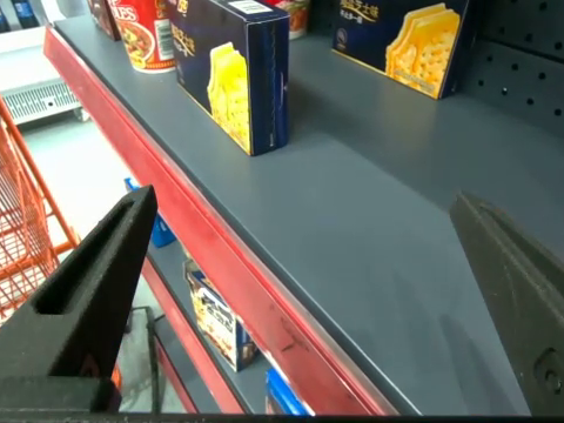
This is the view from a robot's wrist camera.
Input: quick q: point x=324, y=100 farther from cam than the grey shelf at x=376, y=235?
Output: yep
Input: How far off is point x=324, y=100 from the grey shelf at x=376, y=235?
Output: 183 millimeters
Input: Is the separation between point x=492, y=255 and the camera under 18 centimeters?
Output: yep
